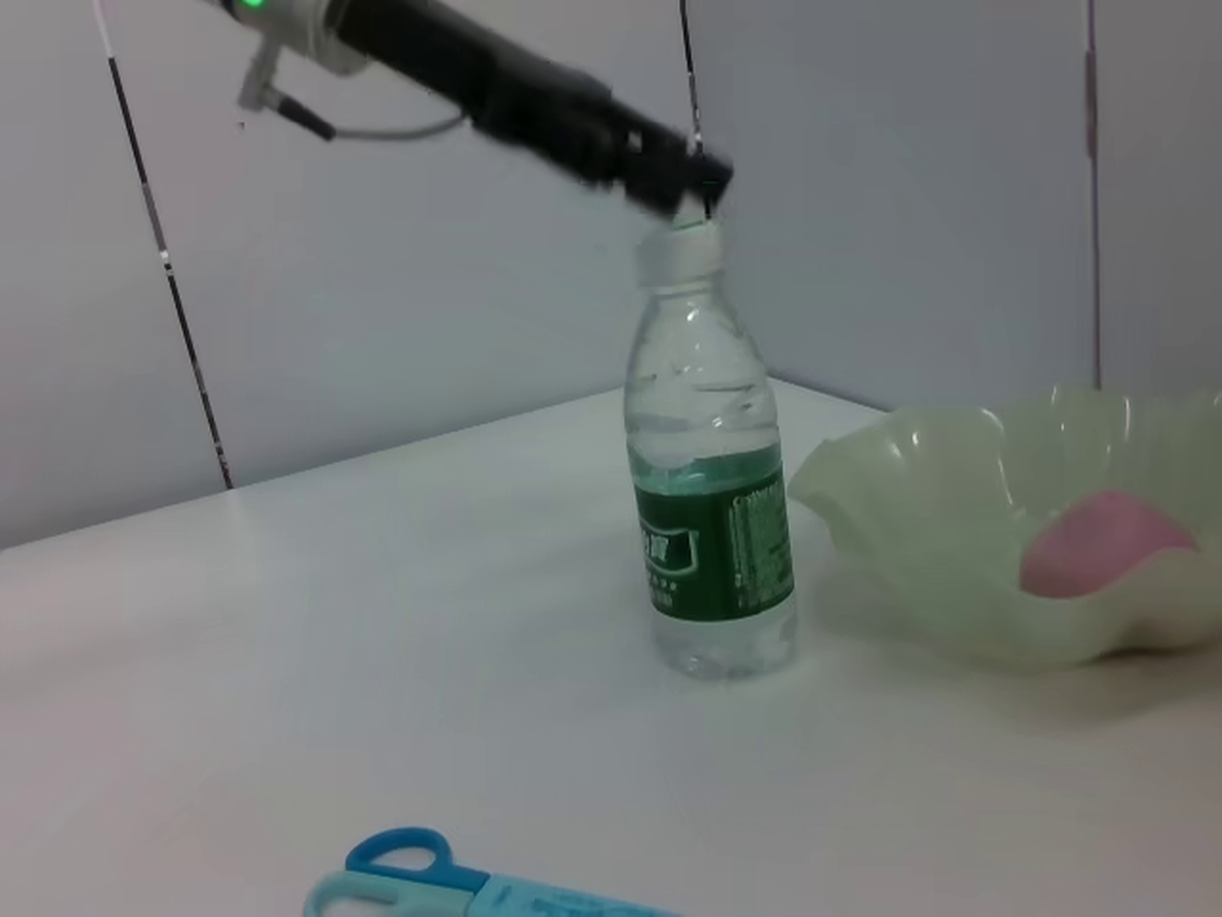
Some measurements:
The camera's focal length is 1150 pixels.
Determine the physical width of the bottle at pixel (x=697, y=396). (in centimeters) 5.8 centimetres.
